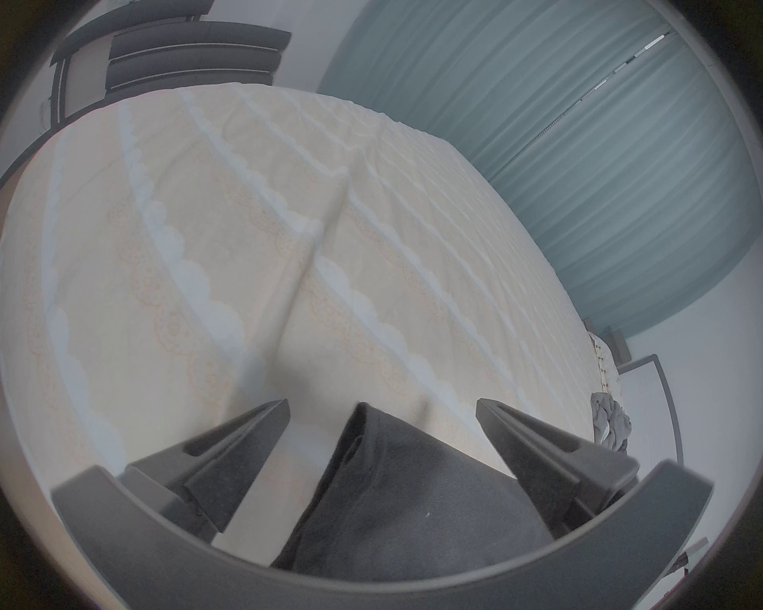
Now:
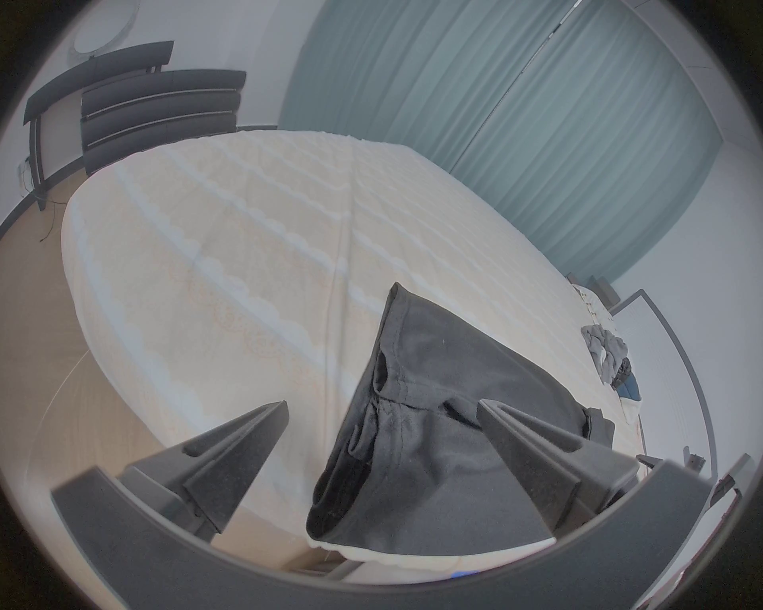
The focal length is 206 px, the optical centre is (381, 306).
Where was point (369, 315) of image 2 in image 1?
[289, 478]
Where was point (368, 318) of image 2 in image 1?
[287, 484]
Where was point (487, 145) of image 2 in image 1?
[536, 161]
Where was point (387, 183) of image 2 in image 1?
[413, 178]
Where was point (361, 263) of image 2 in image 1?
[307, 344]
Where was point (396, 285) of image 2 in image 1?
[364, 410]
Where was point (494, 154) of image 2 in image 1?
[541, 173]
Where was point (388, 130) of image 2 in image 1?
[431, 121]
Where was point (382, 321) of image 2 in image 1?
[314, 490]
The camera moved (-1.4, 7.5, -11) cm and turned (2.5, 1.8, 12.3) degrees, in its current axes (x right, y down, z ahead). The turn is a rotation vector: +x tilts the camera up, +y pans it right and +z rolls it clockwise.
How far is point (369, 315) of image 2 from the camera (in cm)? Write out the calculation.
Same point in image 1: (289, 478)
Lens distortion: too large to triangulate
Estimated depth ~ 17.3 cm
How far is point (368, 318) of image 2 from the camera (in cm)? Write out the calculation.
Same point in image 1: (287, 484)
Lens distortion: too large to triangulate
Estimated depth ~ 17.2 cm
